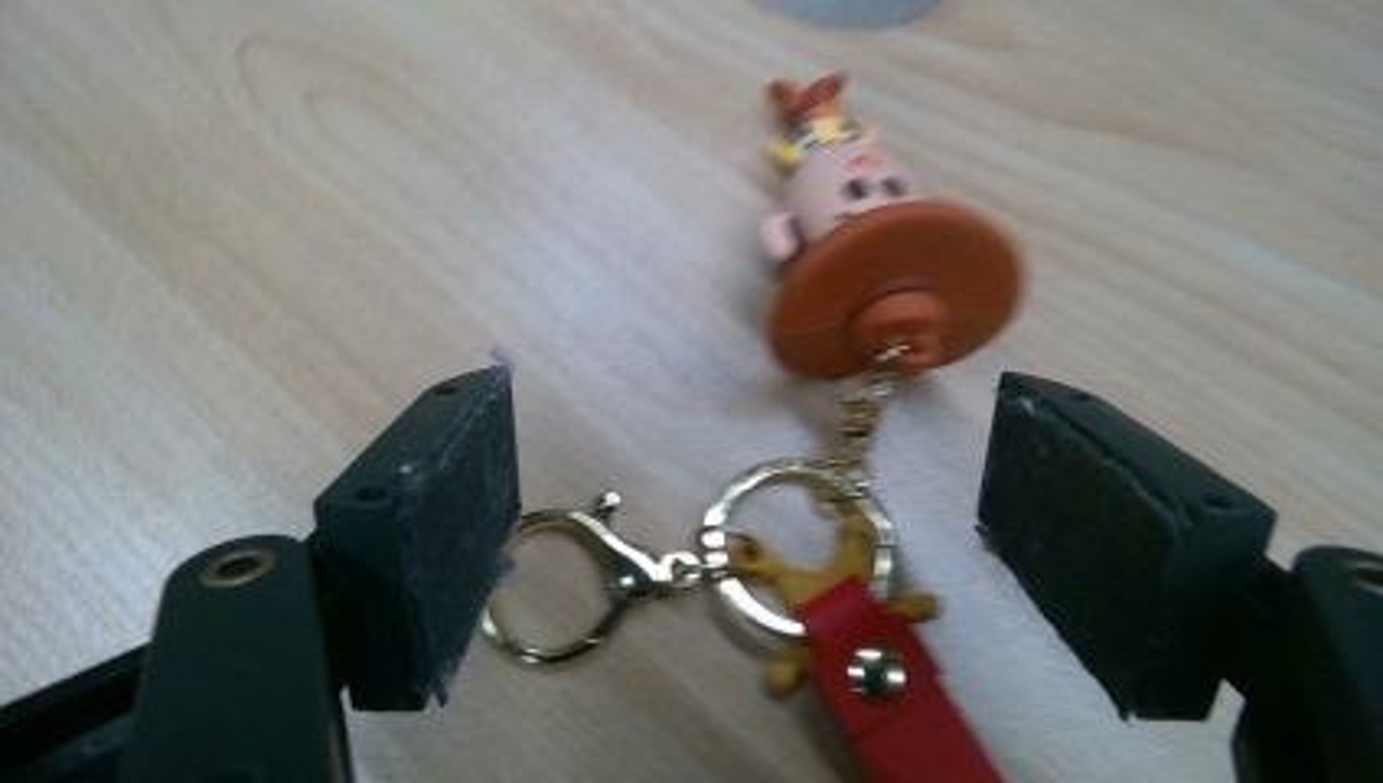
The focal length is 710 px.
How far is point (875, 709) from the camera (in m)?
0.100
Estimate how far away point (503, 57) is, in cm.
15.6
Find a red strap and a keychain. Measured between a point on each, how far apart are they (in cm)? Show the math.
Red strap: at (914, 742), depth ≈ 9.9 cm
Keychain: at (895, 265), depth ≈ 10.6 cm
Gap across the image ≈ 6.8 cm
Depth gap = 10.6 − 9.9 = 0.7 cm
Distance = √(gap across the image² + depth gap²) = √(6.8² + 0.7²) = 6.8 cm
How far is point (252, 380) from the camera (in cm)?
12.0
